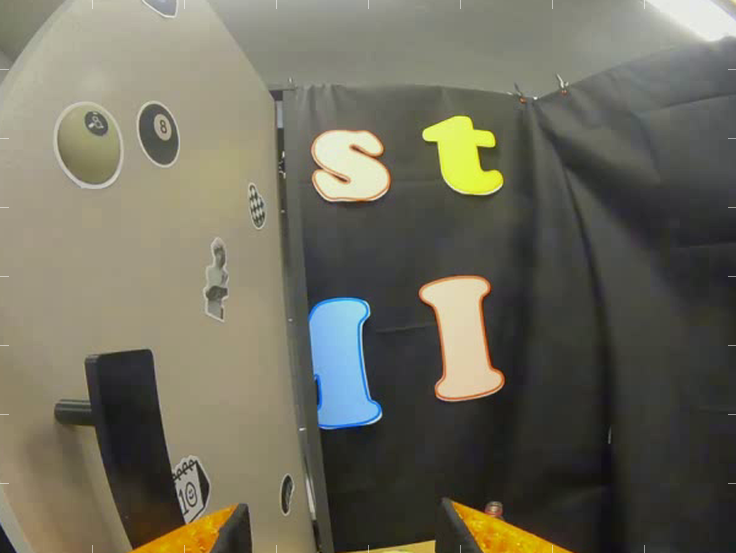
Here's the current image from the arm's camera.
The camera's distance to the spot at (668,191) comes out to 700 mm.
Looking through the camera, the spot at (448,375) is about 863 mm away.
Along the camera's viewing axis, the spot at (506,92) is 1065 mm out.
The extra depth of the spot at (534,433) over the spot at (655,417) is 157 mm.
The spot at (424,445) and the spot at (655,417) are 547 mm apart.
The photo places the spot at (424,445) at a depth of 828 mm.
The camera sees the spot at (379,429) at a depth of 830 mm.
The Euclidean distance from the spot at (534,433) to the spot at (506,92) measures 1098 mm.
